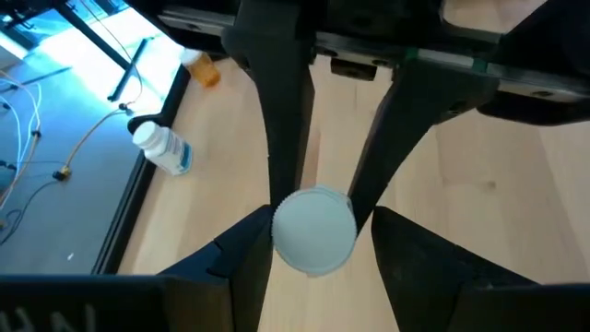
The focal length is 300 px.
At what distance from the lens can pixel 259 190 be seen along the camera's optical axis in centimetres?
39.7

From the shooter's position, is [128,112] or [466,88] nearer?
[466,88]

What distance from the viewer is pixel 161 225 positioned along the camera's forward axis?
1.420 feet

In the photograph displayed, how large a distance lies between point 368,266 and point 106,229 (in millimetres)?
2046

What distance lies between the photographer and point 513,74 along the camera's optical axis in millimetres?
108

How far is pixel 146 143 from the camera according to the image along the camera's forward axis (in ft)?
1.37

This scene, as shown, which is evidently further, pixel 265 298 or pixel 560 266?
pixel 265 298

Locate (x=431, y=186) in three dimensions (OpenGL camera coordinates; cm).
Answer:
(14.2, -1.9, -31.4)

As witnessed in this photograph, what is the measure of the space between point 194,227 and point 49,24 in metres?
4.62

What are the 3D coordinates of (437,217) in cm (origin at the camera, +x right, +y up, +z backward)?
(13.9, -4.8, -29.6)

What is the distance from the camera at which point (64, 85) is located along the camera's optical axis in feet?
10.73

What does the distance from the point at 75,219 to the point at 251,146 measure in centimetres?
219.4

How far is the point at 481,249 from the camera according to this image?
0.881 ft

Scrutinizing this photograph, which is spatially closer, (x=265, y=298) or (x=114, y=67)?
(x=265, y=298)

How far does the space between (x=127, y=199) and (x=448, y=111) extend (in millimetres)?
480

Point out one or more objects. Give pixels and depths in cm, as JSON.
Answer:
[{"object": "white cap", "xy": [313, 231], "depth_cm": 9.4}]

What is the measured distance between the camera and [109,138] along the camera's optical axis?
94.81 inches

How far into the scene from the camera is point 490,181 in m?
0.29
